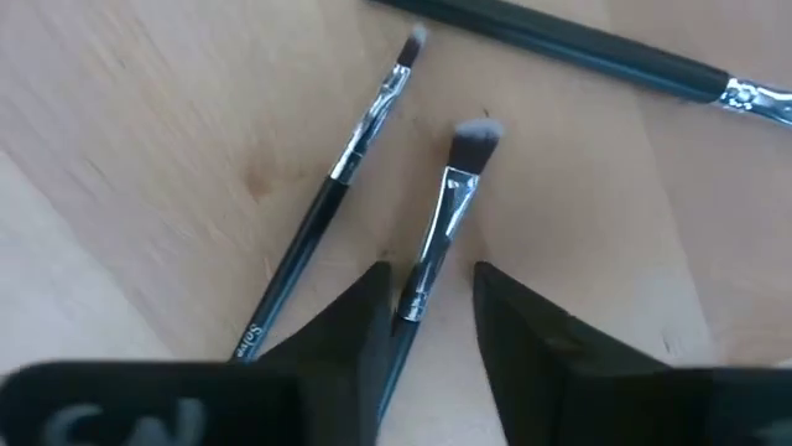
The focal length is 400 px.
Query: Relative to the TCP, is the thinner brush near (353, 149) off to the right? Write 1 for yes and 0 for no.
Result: 0
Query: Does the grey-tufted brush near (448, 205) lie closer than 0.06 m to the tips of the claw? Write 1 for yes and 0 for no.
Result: 1
